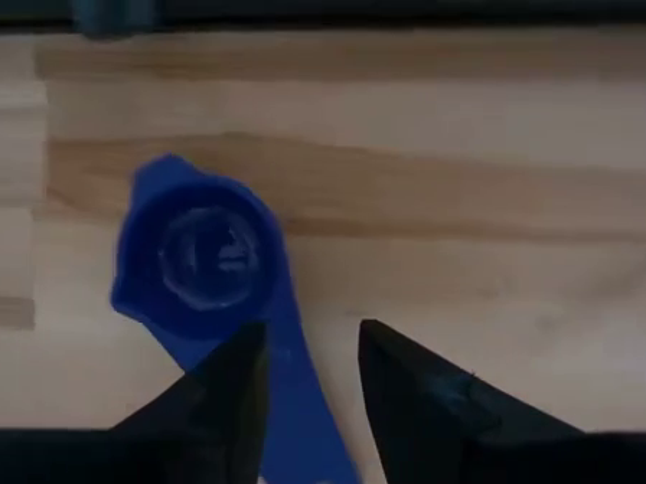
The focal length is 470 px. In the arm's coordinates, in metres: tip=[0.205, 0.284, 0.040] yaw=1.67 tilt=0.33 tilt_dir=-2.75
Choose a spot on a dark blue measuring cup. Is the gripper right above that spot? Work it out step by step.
Dark blue measuring cup: at (199, 260)
Where the gripper would land: (323, 313)
Error right in the image ~ -0.042 m
Error up in the image ~ 0.018 m
Image right, in the arm's axes = (cos(yaw), sin(yaw)) = (cos(1.67), sin(1.67)) = (-0.099, 0.995)
Image up, in the arm's axes = (-sin(yaw), cos(yaw)) = (-0.995, -0.099)
Move = error right * image right + error up * image up = -0.042 * (-0.099, 0.995) + 0.018 * (-0.995, -0.099) = (-0.014, -0.044) m
Target = tip + move = (0.205, 0.284) + (-0.014, -0.044) = (0.191, 0.240) m
Length of the move = sqrt((-0.014)**2 + (-0.044)**2) = 0.046 m
Lined up (within 0.02 m)? 0.046 >= 0.02, so no
